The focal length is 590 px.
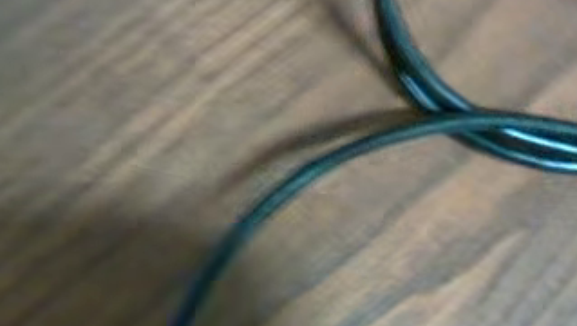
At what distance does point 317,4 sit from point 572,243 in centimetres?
9.2

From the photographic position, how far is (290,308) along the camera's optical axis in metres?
0.14

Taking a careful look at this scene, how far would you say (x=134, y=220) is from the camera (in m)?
0.14

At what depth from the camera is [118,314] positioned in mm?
128

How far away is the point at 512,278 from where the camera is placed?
154mm

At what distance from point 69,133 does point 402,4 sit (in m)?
0.10

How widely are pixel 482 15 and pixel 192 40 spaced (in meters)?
0.08

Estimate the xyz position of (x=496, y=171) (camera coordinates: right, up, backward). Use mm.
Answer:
(53, -3, -164)

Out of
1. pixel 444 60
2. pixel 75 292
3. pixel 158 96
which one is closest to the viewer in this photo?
pixel 75 292

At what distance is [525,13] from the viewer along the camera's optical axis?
18.4 centimetres

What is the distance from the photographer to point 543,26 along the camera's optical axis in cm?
18.4

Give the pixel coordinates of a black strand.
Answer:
(198, 288)

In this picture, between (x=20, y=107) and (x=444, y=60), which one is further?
(x=444, y=60)

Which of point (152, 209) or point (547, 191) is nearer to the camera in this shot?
point (152, 209)

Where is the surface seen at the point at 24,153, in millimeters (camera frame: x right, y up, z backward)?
(-64, 3, -136)

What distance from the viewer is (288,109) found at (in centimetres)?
15.6

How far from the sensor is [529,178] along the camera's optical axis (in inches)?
6.51

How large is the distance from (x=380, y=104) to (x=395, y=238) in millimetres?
36
